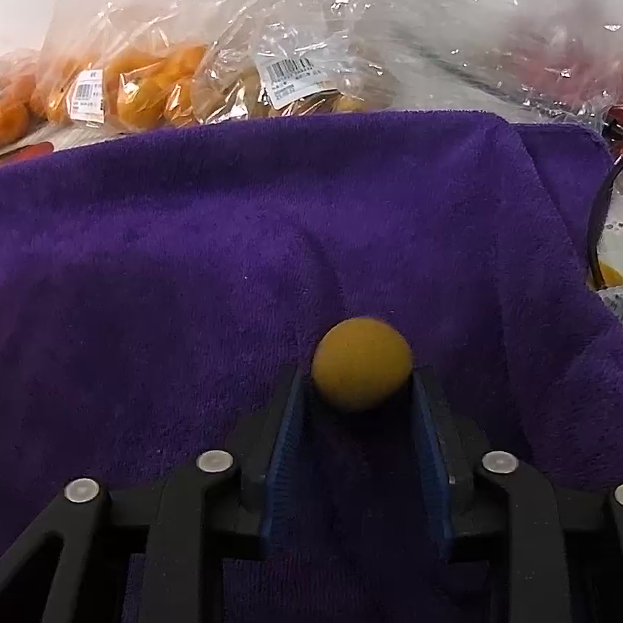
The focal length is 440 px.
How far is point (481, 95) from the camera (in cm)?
20.6
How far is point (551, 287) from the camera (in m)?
0.119
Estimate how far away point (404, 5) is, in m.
0.175
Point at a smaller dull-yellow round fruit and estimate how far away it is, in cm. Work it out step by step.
Position in the image: (362, 361)
Opposite edges: (324, 399), (394, 329)
Size in the image = √((394 - 324)² + (399 - 329)²) = 99 px
Actual size ≈ 2.6 cm
Distance = focal length × actual size / size in the image = 440 × 2.6 / 99 = 11.6 cm
